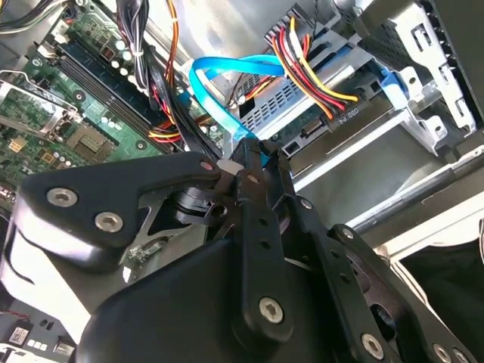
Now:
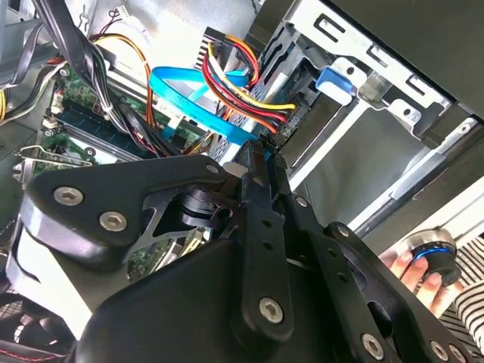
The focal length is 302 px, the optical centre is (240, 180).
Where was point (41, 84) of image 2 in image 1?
[48, 5]
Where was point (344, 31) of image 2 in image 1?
[430, 44]
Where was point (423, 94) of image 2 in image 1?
[462, 116]
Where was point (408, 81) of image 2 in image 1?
[457, 101]
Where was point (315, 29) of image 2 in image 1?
[411, 35]
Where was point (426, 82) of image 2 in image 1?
[468, 106]
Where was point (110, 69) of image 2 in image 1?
hidden
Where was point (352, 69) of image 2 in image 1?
[413, 79]
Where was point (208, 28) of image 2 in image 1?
[296, 4]
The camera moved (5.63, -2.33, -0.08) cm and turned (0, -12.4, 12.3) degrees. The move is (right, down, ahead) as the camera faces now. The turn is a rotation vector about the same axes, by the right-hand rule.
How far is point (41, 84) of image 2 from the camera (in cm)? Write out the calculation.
Match in image 1: (48, 5)
Lens distortion: small
Without the rotation = (48, 5) rotated by (0, 12.4, -12.3) degrees = (102, 58)
Disparity in x = 102 - 41 = 61 px
Pixels from centre = 102 - 240 = -138 px
Depth = (focal length × move right - pixels from centre × move ahead) / disparity = (302 × 5.63 - (-138) × (-0.08)) / 61 = (1700.26 - 11.04) / 61 = 1689.22 / 61 = 27.7 cm
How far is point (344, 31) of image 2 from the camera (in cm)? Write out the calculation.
Match in image 1: (430, 44)
Lens distortion: small
Without the rotation = (430, 44) rotated by (0, 12.4, -12.3) degrees = (494, -31)
Disparity in x = 494 - 344 = 150 px
Pixels from centre = 494 - 240 = 254 px
Depth = (focal length × move right - pixels from centre × move ahead) / disparity = (302 × 5.63 - 254 × (-0.08)) / 150 = (1700.26 - (-20.32)) / 150 = 1720.58 / 150 = 11.5 cm
